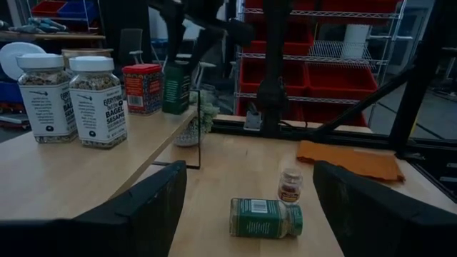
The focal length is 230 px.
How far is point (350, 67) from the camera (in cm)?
208.3
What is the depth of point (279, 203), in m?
0.360
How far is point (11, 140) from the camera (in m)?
0.296
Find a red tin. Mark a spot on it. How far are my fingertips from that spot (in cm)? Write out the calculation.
Where the fingertips would meet: at (251, 171), depth: about 11.0 cm
Red tin: at (143, 88), depth: about 38.7 cm
Ahead = object depth - fingertip depth = 38.7 - 11.0 = 27.7 cm
Right of the fingertips: about -15.5 cm
Down from the fingertips: about -8.9 cm
Total distance = sqrt(ahead^2 + right^2 + down^2) = sqrt(27.7^2 + (-15.5)^2 + (-8.9)^2) = 33.0 cm
